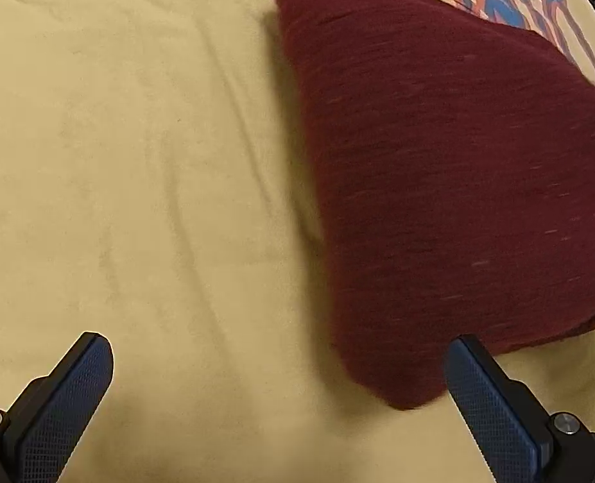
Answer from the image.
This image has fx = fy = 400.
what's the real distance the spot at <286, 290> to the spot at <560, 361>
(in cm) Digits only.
22.4
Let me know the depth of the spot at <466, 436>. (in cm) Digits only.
21.5
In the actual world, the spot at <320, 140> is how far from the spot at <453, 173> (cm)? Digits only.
6.5
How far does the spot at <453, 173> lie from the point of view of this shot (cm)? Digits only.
16.0
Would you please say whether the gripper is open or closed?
The gripper is open, with its two fingers spread well apart.
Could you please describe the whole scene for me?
A dark red piece of fabric, which looks folded, lies on a slightly wrinkled, yellowish-beige cloth surface. A bit of colourful patterned material shows in the top right corner. Two dark gripper fingers reach in from the lower left and lower right.
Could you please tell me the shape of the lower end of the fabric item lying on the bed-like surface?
It narrows to a blunt, rounded corner.
